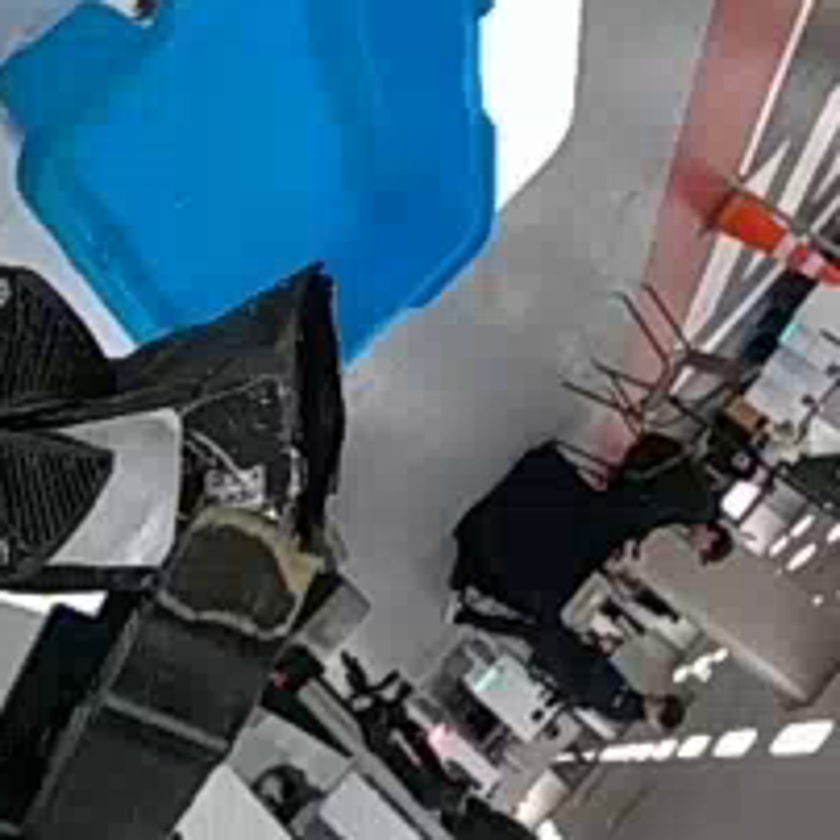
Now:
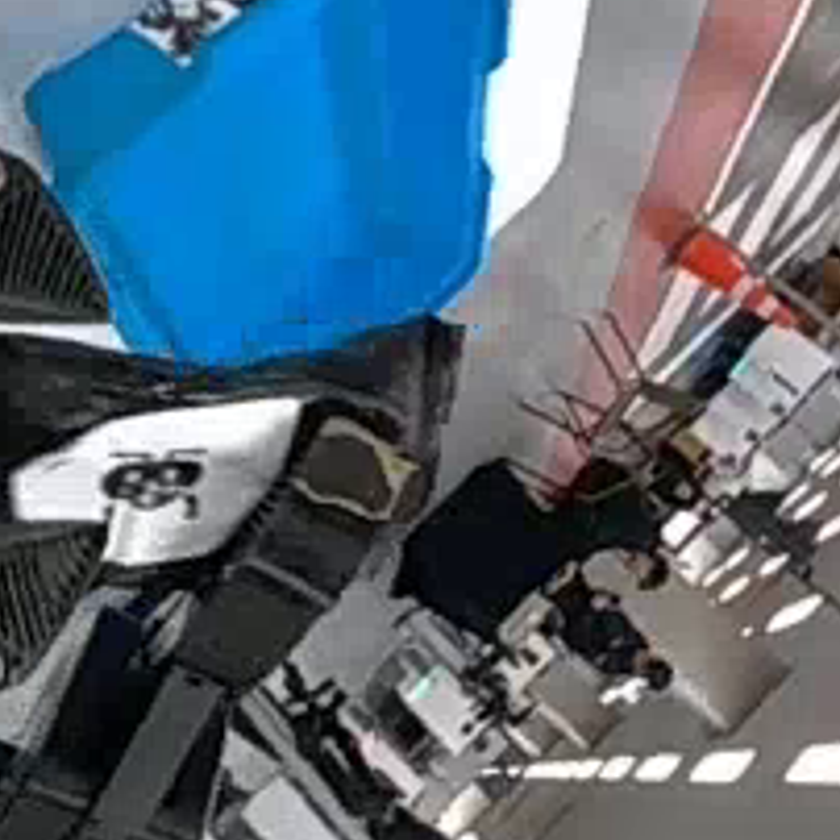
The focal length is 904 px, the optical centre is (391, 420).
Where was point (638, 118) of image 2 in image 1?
[662, 82]
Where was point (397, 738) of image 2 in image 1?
[469, 728]
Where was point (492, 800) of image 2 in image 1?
[570, 786]
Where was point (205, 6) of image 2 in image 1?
out of view
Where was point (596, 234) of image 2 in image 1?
[629, 205]
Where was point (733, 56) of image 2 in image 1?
[758, 5]
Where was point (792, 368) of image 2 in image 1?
out of view
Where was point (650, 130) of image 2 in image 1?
[676, 94]
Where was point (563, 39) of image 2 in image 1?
out of view
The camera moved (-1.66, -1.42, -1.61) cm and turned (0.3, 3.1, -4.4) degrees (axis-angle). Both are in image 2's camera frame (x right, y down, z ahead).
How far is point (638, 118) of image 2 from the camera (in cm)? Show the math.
Match in image 1: (662, 82)
Lens distortion: small
Without the rotation = (662, 82) rotated by (-0.3, -3.1, 4.4) degrees = (633, 112)
Parallax in y = 112 − 118 = -6 px, too small to triangulate
Depth by eye ≈ 318.9 cm
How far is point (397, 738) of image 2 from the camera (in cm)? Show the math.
Match in image 1: (469, 728)
Lens distortion: small
Without the rotation = (469, 728) rotated by (-0.3, -3.1, 4.4) degrees = (396, 736)
Parallax in y = 736 − 738 = -2 px, too small to triangulate
Depth by eye ≈ 767.9 cm
